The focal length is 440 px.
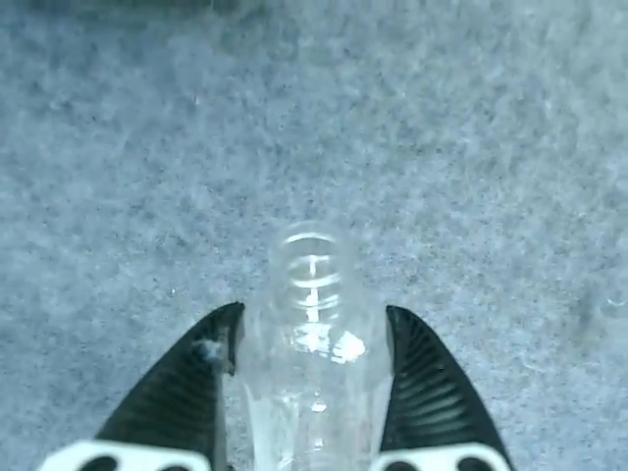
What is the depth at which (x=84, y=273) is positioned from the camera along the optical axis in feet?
0.572

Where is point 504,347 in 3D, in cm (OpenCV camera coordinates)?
(7.9, 4.9, 19.4)

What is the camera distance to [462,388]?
90 mm

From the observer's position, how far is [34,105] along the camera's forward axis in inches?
6.14

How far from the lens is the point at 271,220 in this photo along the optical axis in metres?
0.172

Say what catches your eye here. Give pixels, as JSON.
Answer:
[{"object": "bottle", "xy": [314, 354]}]

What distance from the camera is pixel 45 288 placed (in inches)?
6.91

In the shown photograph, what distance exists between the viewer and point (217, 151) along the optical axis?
164 millimetres

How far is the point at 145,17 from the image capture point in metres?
0.150

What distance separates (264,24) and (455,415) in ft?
0.443

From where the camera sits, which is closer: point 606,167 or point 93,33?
point 93,33

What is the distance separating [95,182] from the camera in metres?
0.165

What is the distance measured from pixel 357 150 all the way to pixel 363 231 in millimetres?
32

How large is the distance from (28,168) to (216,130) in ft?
0.229

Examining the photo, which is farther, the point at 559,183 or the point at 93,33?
the point at 559,183

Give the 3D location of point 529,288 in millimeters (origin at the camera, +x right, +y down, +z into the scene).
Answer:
(86, 22, 186)

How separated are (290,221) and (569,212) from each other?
0.111m
